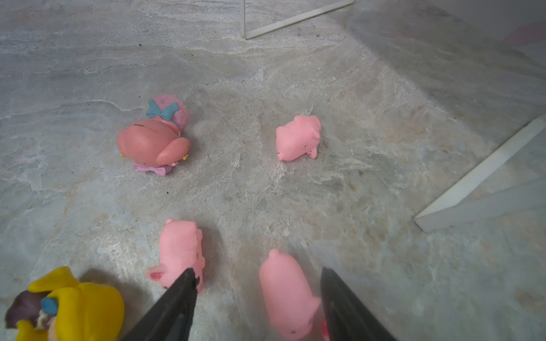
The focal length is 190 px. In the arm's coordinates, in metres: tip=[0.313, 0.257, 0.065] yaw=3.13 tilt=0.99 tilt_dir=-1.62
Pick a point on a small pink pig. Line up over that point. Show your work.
Small pink pig: at (293, 304)
Spot straight below the gripper: (259, 281)
Offset right in the image ≈ 0.020 m
Offset up in the image ≈ -0.012 m
Image right, in the arm's axes = (cos(yaw), sin(yaw)) = (cos(3.13), sin(3.13)) = (-1.000, 0.012)
Image up, in the arm's axes = (-sin(yaw), cos(yaw)) = (-0.012, -1.000)
Move = offset right × image right + offset up × image up = 0.020 × (-1.000, 0.012) + (-0.012) × (-0.012, -1.000) = (-0.020, 0.012) m
Target = tip + move = (0.313, 0.257) + (-0.020, 0.012) = (0.293, 0.269) m
Length of the move = √((-0.020)² + 0.012²) = 0.023 m
Lined up before moving (within 0.02 m)? 0.023 ≥ 0.02, so no
